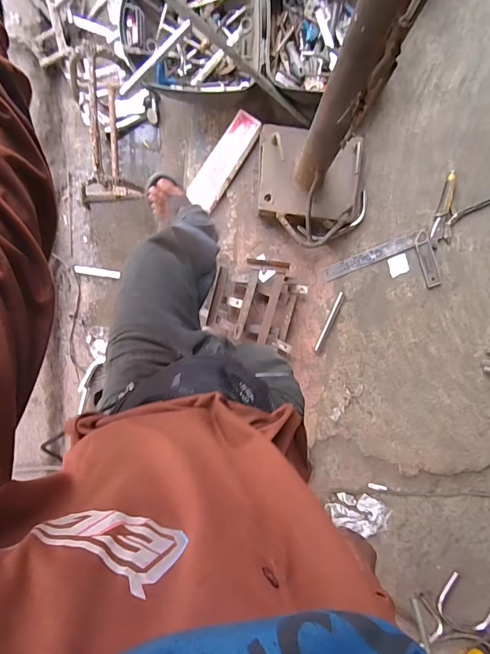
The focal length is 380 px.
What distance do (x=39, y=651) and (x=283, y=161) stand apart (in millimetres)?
1204

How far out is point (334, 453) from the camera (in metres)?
1.34

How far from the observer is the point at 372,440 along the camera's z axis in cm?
133.6

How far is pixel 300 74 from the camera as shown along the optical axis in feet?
3.75

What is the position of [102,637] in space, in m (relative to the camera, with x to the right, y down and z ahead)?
(-0.055, 0.120, 0.134)

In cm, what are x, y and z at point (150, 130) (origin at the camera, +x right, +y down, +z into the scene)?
(-33.3, -67.5, 138.1)

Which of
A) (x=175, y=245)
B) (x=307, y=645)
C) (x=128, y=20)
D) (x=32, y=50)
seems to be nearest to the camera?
(x=307, y=645)

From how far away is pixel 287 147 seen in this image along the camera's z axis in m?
1.15

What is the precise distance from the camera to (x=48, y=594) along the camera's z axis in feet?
0.46

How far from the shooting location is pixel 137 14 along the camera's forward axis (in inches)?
43.84

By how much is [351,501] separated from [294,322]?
27.35 inches

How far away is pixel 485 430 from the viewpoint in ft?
4.38

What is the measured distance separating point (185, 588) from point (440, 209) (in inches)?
53.83

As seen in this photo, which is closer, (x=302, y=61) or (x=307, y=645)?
(x=307, y=645)

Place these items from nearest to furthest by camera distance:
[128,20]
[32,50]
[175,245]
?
[175,245]
[128,20]
[32,50]

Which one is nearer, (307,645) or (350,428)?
(307,645)

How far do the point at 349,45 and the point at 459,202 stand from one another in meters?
0.80

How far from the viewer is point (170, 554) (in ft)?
0.63

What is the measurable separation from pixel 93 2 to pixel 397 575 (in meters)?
2.29

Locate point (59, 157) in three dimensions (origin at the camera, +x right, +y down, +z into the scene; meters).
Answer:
(-0.658, -0.590, 1.378)

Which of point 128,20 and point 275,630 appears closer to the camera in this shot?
point 275,630

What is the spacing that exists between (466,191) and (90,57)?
1.18 m

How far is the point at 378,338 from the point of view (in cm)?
131.3
